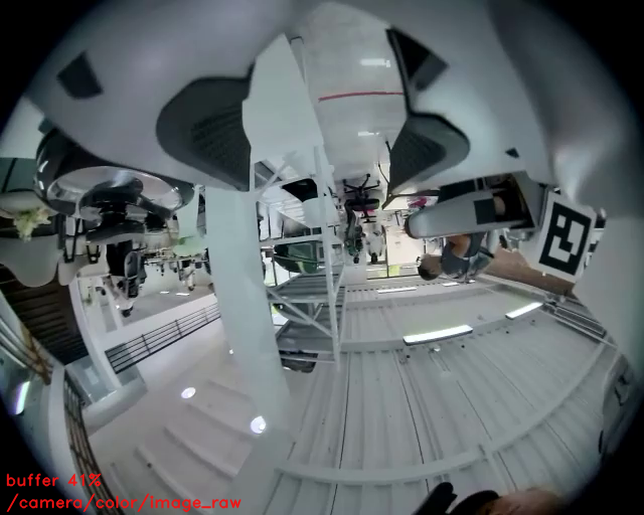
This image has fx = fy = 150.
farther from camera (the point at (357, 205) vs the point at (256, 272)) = point at (357, 205)
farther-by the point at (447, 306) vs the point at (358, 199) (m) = 0.96
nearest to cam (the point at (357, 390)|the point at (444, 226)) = point at (444, 226)
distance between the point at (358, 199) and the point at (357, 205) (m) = 0.11
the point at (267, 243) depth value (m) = 1.03
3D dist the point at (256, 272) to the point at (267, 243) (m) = 0.25
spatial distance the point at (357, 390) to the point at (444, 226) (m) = 2.27
